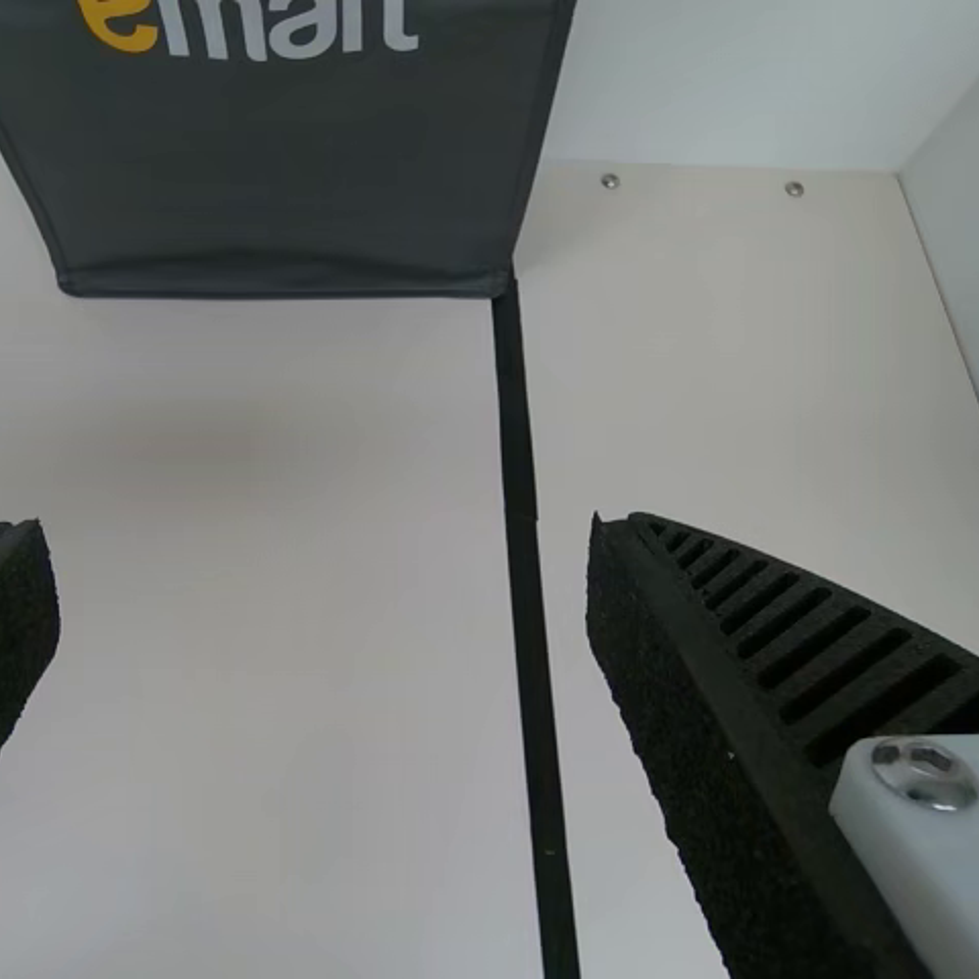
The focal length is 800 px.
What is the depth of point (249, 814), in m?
0.398
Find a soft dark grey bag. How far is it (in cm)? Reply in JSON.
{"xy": [202, 147], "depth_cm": 41.3}
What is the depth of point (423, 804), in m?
0.403
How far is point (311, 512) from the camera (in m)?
0.468
